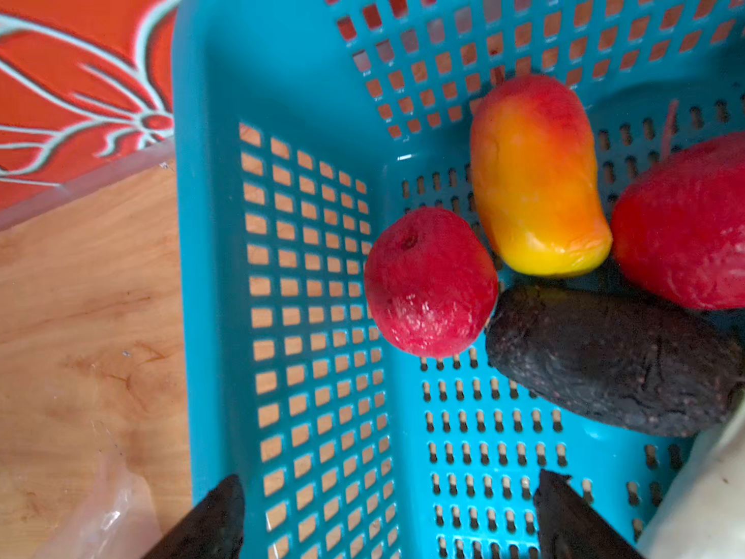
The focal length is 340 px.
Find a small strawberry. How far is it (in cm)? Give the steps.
Pixel: (429, 283)
Opposite edges: (387, 228), (472, 342)
Size in the image = √((472 − 387)² + (342 − 228)²) = 142 px
Physical size ≈ 5.8 cm
Depth = focal length × physical size ÷ size in the image = 340 × 5.8 ÷ 142 = 13.9 cm
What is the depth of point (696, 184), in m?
0.11
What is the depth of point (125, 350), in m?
0.27
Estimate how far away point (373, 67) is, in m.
0.15
